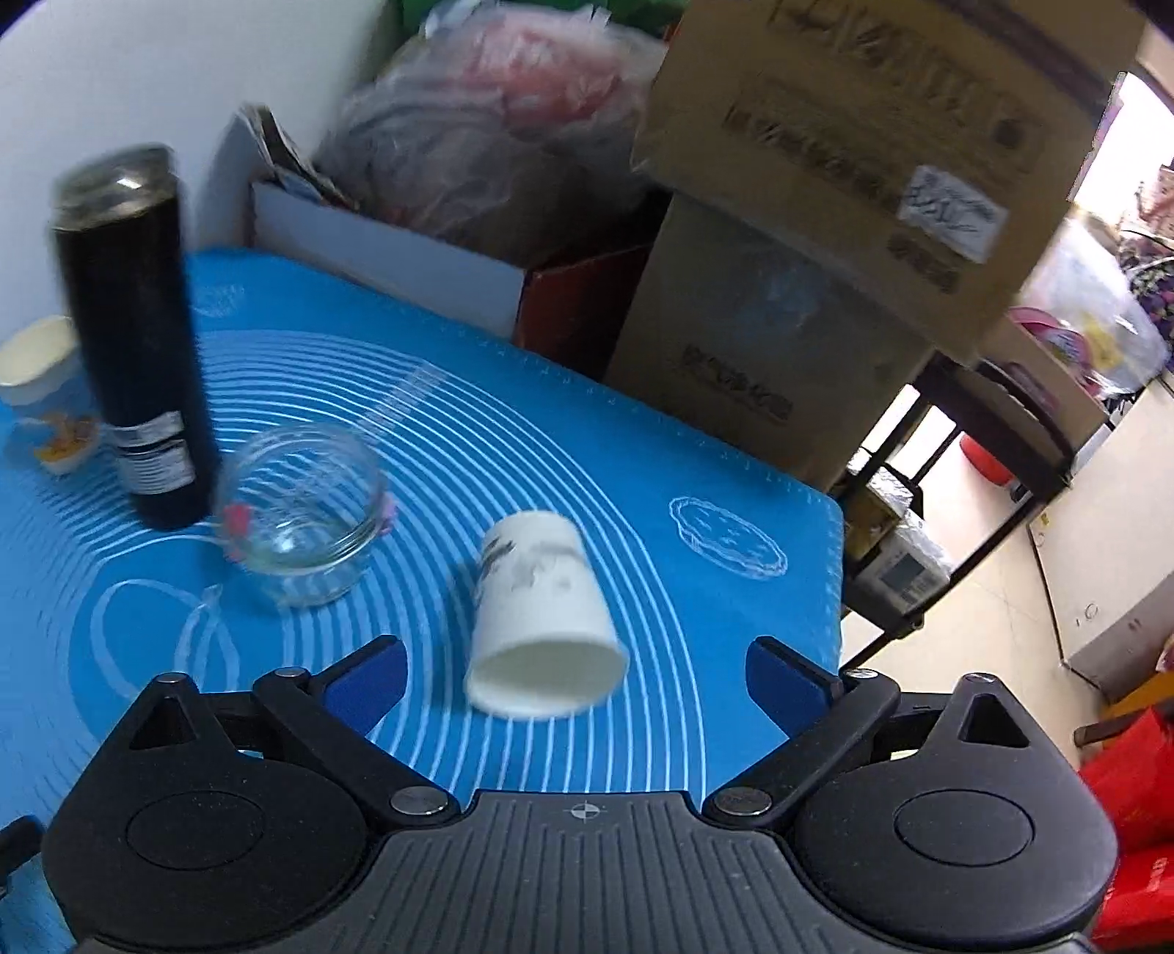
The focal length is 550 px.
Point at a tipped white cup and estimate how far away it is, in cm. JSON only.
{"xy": [540, 617], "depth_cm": 20.8}
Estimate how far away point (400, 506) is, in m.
0.30
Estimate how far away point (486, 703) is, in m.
0.23
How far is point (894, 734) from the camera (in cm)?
8.1
